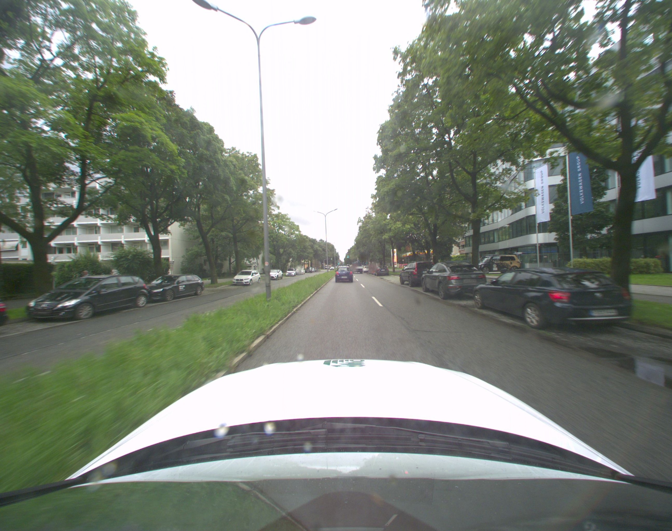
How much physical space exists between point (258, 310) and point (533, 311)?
674cm

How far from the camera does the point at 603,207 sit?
19880mm

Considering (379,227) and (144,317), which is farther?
(379,227)

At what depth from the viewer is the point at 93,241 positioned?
36.2m

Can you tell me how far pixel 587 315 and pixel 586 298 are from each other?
35cm

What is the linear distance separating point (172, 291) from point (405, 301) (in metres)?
12.8

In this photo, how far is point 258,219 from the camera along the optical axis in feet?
97.2

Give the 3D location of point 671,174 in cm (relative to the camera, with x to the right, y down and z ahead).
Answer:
(2527, -678, 1922)

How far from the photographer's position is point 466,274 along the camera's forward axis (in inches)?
420

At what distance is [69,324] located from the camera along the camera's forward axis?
8677 mm

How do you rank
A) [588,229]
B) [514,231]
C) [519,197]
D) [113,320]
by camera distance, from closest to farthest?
[113,320] → [519,197] → [588,229] → [514,231]

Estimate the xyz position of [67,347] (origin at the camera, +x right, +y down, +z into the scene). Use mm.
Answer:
(-6034, 1813, 5543)

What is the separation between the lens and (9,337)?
7052 mm

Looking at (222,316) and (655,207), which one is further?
(655,207)

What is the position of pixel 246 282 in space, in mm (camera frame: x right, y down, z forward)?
(-9584, 1855, 25616)

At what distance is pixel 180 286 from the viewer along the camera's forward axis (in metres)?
14.9

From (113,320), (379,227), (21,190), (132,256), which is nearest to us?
(113,320)

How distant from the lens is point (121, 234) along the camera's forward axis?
3601 cm

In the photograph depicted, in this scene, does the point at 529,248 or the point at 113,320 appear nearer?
the point at 113,320

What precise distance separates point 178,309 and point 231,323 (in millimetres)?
7623

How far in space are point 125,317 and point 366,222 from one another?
3962cm

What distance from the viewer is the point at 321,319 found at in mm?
7193

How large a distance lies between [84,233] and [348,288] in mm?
43987
